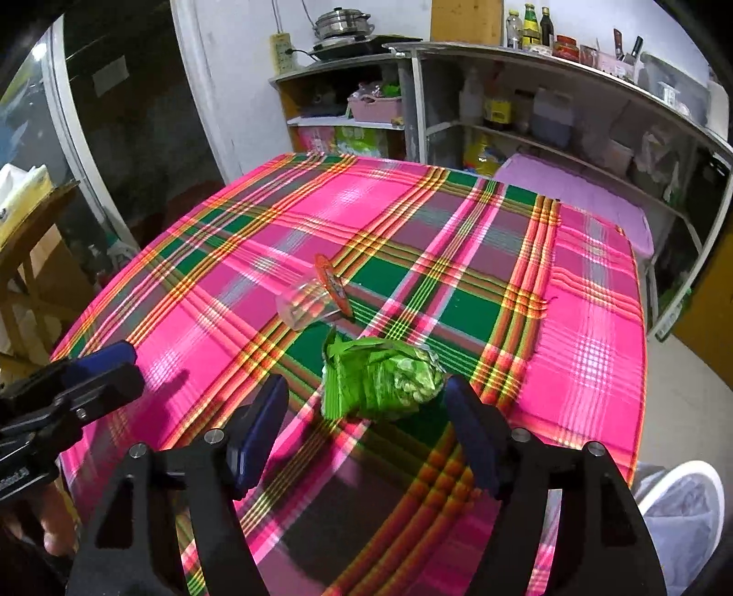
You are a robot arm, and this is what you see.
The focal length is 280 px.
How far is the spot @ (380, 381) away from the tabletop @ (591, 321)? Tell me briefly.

About 0.166 meters.

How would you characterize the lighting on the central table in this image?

Bright and fairly even

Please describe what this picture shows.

The picture shows black gripper jaws around a crumpled green packet on a table covered with a colorful plaid cloth, with a clear container with a red lid nearby and cluttered shelves in the background.

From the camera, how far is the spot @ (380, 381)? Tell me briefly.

Depth: 0.138 meters.

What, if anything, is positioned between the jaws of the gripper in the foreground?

A crumpled green packet

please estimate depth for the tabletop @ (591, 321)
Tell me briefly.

Roughly 0.161 meters from the viewpoint.

